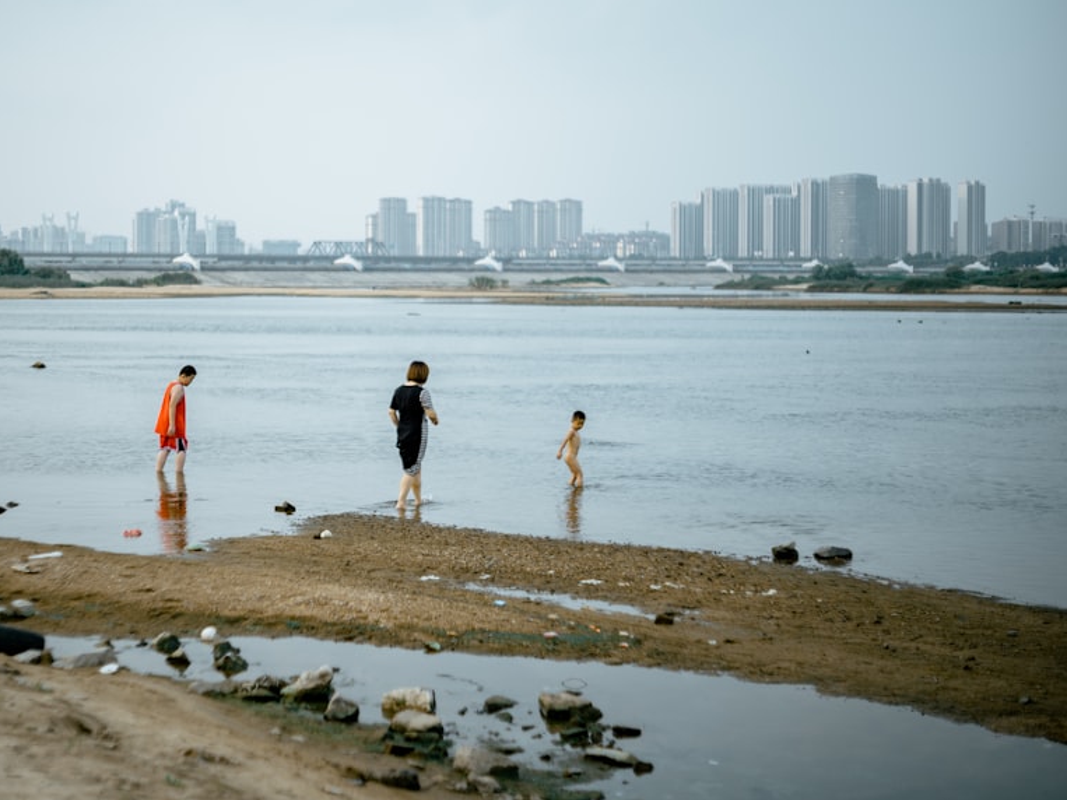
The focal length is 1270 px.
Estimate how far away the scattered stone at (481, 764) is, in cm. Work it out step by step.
Endpoints: (451, 761), (517, 764)
Physical span ≈ 38.7 cm
Span in pixels = sqrt((517 - 451)^2 + (764 - 761)^2) = 66 px
Depth = focal length * physical span / span in pixels = 1270 * 38.7 / 66 = 744.7 cm
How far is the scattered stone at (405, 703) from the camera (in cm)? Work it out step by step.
Endpoints: (380, 704), (436, 699)
Physical span ≈ 37.3 cm
Span in pixels = sqrt((436 - 380)^2 + (704 - 699)^2) = 56 px
Depth = focal length * physical span / span in pixels = 1270 * 37.3 / 56 = 845.9 cm
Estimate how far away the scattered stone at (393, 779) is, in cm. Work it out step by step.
Endpoints: (357, 774), (422, 785)
Physical span ≈ 36.3 cm
Span in pixels = sqrt((422 - 357)^2 + (785 - 774)^2) = 66 px
Depth = focal length * physical span / span in pixels = 1270 * 36.3 / 66 = 698.5 cm
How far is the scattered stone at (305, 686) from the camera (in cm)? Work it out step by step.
Endpoints: (282, 690), (334, 690)
Physical span ≈ 35.5 cm
Span in pixels = 334 - 282 = 52 px
Depth = focal length * physical span / span in pixels = 1270 * 35.5 / 52 = 867.0 cm
